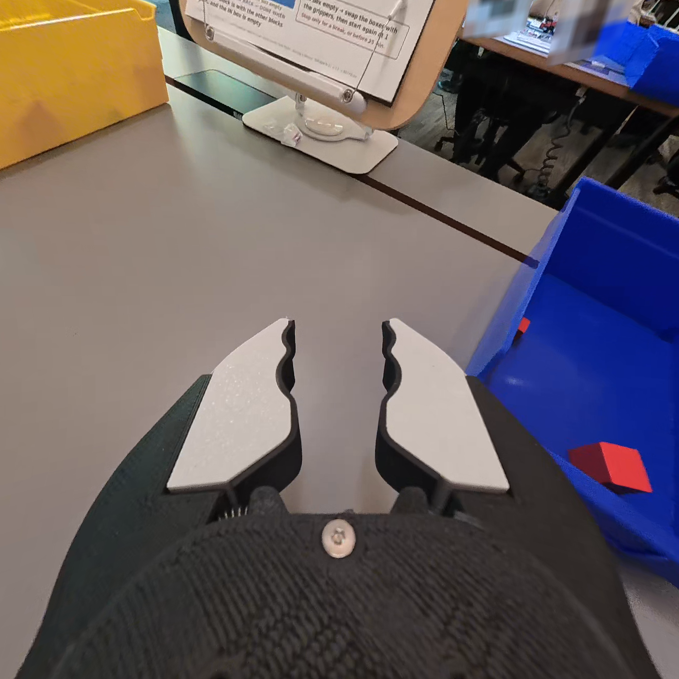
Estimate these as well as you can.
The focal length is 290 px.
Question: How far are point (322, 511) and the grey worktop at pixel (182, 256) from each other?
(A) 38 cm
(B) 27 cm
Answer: B

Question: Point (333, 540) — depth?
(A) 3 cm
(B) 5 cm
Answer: B

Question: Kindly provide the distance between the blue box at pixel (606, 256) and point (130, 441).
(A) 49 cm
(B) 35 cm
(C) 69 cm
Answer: A

